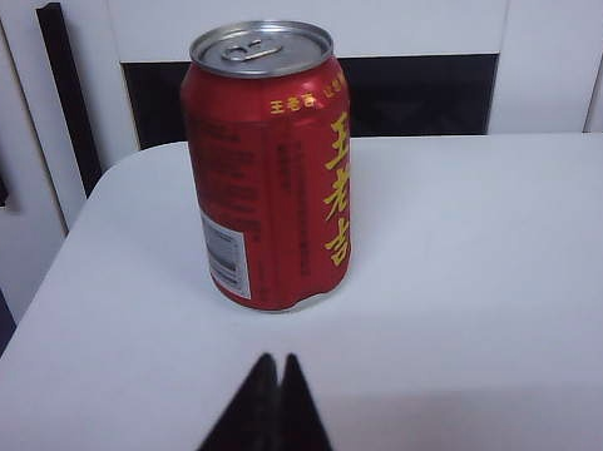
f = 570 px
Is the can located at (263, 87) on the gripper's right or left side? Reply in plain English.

Aligning the TCP with the can located at (263, 87) requires a shift to the left.

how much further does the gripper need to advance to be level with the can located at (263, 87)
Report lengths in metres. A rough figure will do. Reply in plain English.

Ignoring sideways offset, the can located at (263, 87) is ahead of the fingertips along the tool axis by 0.11 metres.

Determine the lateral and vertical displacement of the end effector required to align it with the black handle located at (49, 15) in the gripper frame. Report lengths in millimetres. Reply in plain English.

The sideways and vertical offset from the gripper's axis to the black handle located at (49, 15) is 167 millimetres left and 32 millimetres down.

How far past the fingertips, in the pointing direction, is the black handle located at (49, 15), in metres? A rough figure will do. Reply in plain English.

Only counting the approach direction, the black handle located at (49, 15) is forward of the fingertip plane by 0.28 metres.

